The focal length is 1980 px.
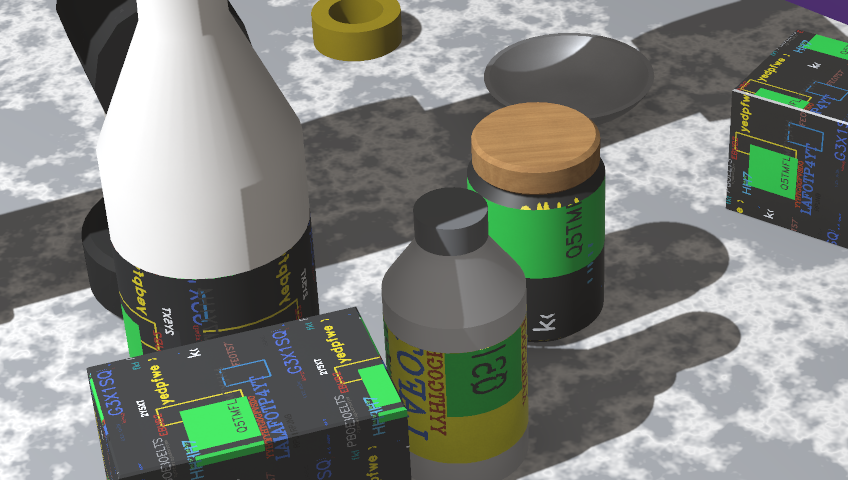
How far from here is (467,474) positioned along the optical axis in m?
0.837

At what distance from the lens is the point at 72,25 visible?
891 millimetres

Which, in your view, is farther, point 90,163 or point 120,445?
point 90,163

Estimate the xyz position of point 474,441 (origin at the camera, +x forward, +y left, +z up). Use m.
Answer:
(0.827, -0.021, -0.084)

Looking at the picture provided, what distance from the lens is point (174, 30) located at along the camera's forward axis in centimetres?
68.6

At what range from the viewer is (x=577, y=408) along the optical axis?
883 mm

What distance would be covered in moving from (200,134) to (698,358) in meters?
0.309

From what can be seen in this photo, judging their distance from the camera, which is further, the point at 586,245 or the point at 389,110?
the point at 389,110

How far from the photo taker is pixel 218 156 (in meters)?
0.698

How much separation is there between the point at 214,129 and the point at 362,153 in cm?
36.8

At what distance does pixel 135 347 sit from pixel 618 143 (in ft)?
1.246

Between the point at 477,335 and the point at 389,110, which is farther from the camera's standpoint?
the point at 389,110

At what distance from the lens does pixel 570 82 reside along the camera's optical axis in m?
1.104

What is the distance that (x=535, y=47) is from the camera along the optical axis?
1.114 metres

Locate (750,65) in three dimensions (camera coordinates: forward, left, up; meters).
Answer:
(1.119, -0.184, 0.099)

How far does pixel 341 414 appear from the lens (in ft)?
2.101

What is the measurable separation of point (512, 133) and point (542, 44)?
23.8cm
